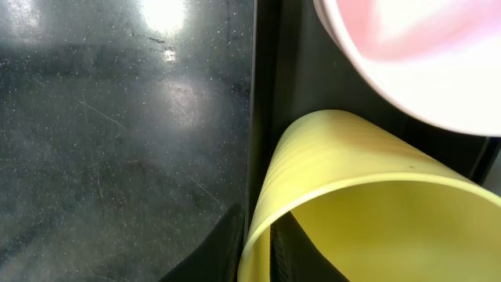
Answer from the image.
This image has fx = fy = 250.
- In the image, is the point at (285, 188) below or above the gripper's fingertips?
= Above.
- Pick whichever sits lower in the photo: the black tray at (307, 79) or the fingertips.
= The fingertips.
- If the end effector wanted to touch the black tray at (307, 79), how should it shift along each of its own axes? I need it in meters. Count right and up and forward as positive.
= [+0.027, +0.046, +0.059]
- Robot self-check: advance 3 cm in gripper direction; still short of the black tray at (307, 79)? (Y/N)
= Y.
